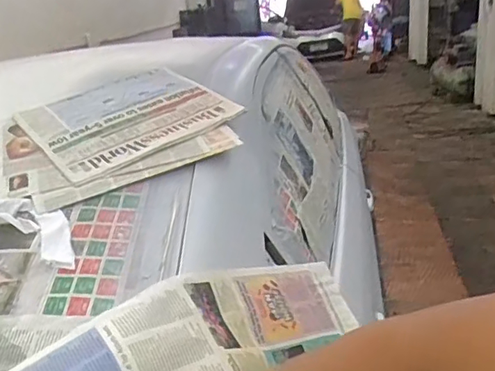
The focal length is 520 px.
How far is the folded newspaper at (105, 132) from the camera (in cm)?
86.9
